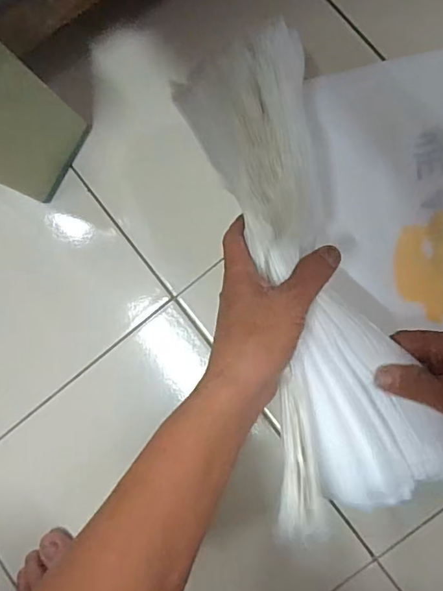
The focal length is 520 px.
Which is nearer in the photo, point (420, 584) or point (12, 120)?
point (12, 120)

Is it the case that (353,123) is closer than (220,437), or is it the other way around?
(220,437)

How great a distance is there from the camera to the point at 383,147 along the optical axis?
461mm

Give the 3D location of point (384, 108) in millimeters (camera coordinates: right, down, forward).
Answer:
(145, -167, 456)

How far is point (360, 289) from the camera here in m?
0.468

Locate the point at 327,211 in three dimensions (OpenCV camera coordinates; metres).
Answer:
(0.097, -0.077, 0.473)

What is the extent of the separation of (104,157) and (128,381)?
9.08 inches

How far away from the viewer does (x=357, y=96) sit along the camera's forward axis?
45.7cm

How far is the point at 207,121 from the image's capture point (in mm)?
392

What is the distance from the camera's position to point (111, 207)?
1.743 feet

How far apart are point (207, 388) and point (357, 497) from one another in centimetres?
14.3

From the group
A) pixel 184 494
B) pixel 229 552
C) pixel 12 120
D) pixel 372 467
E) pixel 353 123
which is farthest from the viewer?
pixel 229 552

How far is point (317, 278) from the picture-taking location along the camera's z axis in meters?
0.352

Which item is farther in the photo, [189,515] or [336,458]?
[336,458]

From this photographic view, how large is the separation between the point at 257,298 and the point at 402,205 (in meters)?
0.202

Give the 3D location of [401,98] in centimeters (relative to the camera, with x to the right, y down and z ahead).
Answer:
(15.9, -17.4, 45.2)

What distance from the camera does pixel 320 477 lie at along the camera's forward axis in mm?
371

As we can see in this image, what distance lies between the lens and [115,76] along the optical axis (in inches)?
19.97

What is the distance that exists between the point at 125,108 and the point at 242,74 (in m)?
0.178

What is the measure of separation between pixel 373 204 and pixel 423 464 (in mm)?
223

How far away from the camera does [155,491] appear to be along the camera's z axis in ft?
0.951

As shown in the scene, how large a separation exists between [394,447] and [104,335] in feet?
0.998

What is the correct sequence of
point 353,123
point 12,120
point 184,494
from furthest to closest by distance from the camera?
point 353,123 → point 12,120 → point 184,494
